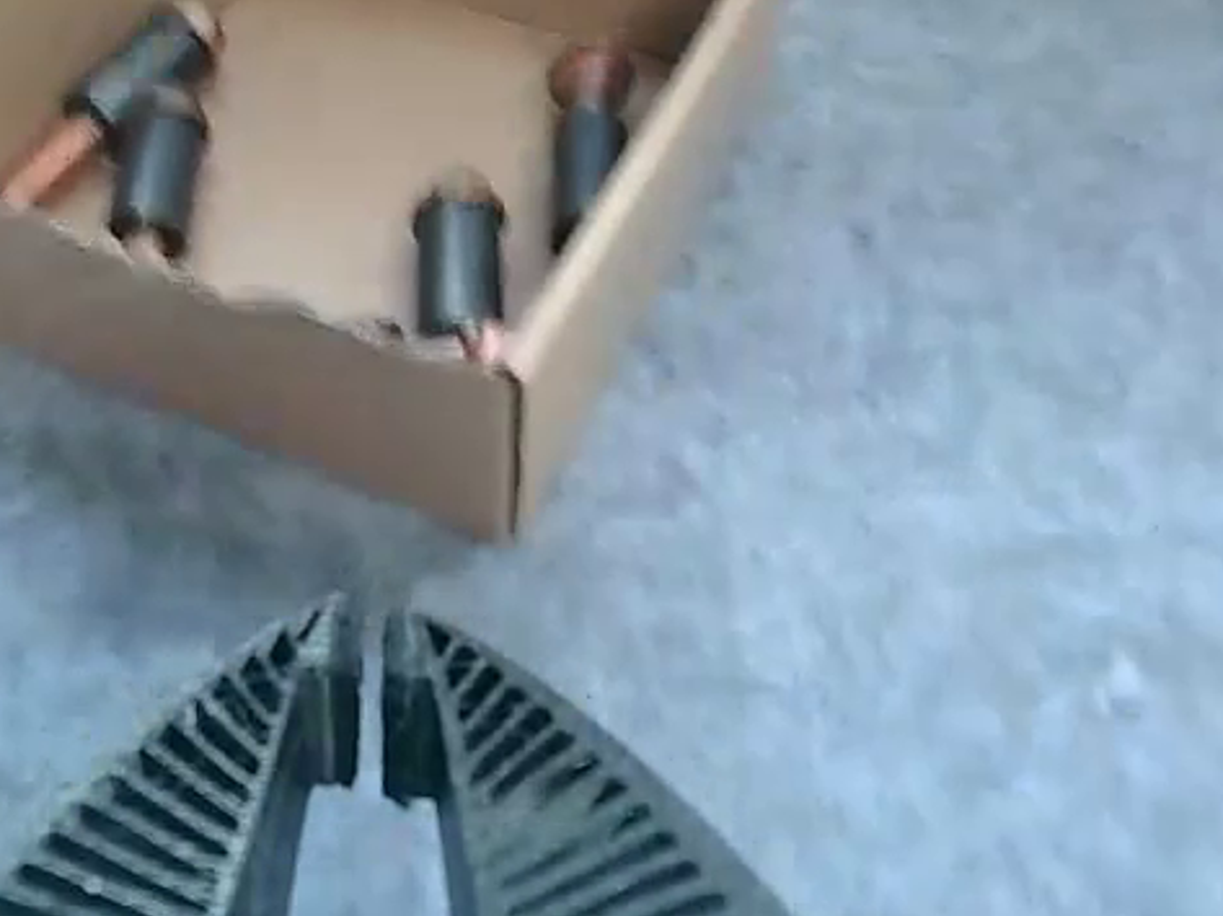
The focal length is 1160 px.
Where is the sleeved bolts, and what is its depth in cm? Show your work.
Position in the image: (453, 260)
Edge pixels: (416, 265), (499, 267)
Span in pixels = √((499 - 416)² + (267 - 265)²) = 83 px
True span ≈ 1.7 cm
Depth = focal length × true span / span in pixels = 1160 × 1.7 / 83 = 23.8 cm
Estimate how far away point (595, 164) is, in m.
0.251
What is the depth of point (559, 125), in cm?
26.7
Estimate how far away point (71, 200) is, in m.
0.273
